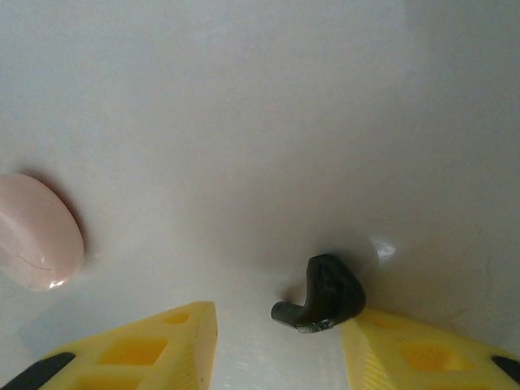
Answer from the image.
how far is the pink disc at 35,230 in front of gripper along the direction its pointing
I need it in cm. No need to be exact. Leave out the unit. 3
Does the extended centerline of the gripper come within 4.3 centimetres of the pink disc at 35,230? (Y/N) N
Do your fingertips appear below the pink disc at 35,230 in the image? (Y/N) Y
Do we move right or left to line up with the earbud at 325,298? right
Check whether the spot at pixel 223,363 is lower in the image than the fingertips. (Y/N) Y
